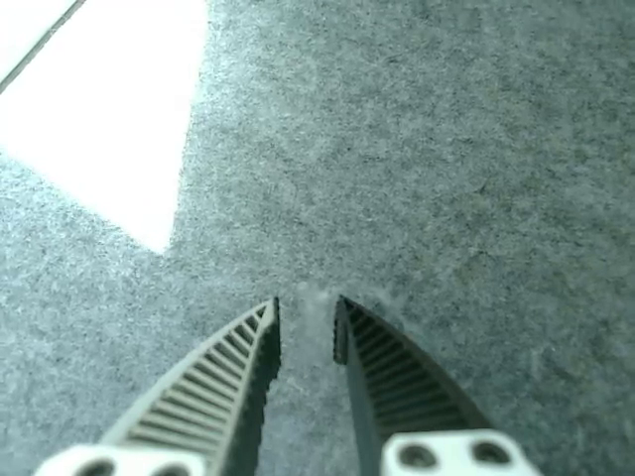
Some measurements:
Tell me which of point <212, 160> and point <177, 349> sits nearer to the lens.
Answer:
Point <177, 349> is nearer.
Tell me which of point <61, 135> and point <447, 437> sits nearer to the lens.
Answer:
Point <447, 437> is nearer.
Tell me which of point <53, 26> and point <189, 249> sits nearer to the lens.
Answer:
Point <189, 249> is nearer.
Depth of point <203, 114> from the viewer (cm)?
Answer:
The depth is 22.3 centimeters.
How far is point <447, 437> away from point <61, 135> (cm)?
Answer:
Best guess: 22.2 centimeters.
How much is the distance from point <189, 249> to point <212, 160> (cm)?
Answer:
It's about 4.6 centimeters.
